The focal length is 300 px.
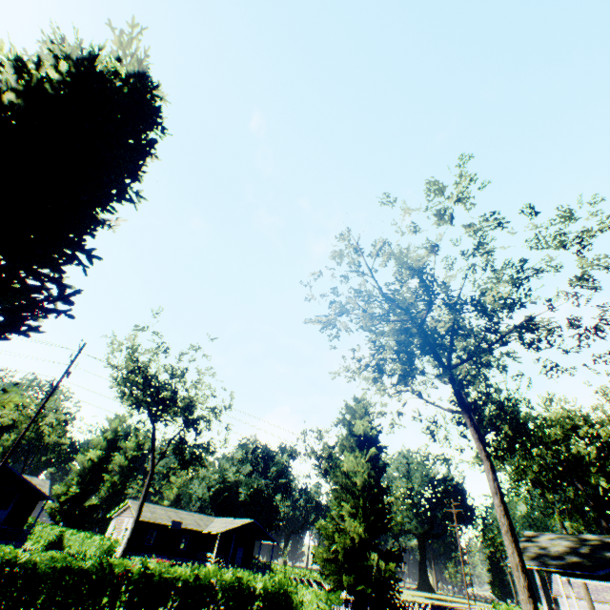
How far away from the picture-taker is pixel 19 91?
334 inches

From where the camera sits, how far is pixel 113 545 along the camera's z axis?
2673cm

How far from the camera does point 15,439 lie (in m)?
75.9

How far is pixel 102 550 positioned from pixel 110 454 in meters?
54.1

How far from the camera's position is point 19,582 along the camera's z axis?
1189 centimetres

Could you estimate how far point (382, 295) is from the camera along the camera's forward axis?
1883 cm

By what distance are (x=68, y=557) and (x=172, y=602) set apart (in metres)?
5.30

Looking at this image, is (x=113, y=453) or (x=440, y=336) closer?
(x=440, y=336)

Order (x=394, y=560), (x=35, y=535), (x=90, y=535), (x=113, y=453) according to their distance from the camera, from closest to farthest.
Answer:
(x=394, y=560) → (x=90, y=535) → (x=35, y=535) → (x=113, y=453)

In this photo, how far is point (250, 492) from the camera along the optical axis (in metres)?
59.7

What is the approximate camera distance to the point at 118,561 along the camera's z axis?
14.0 meters

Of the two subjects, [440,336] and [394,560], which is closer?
[440,336]

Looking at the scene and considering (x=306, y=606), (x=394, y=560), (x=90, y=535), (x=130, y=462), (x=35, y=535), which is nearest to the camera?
(x=306, y=606)

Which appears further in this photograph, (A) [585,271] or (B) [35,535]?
(B) [35,535]

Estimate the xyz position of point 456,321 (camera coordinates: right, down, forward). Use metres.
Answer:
(7.87, 0.87, 15.89)

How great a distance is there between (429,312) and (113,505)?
272 feet

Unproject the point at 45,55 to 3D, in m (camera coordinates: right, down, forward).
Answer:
(-8.29, -7.95, 9.73)

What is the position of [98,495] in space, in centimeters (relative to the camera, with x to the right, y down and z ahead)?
(-4723, 4352, 6981)

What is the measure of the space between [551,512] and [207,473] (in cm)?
8302

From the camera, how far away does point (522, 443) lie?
63.0 feet

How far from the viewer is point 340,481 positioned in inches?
1000

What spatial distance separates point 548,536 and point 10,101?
3614 centimetres

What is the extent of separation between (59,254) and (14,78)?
15.9ft
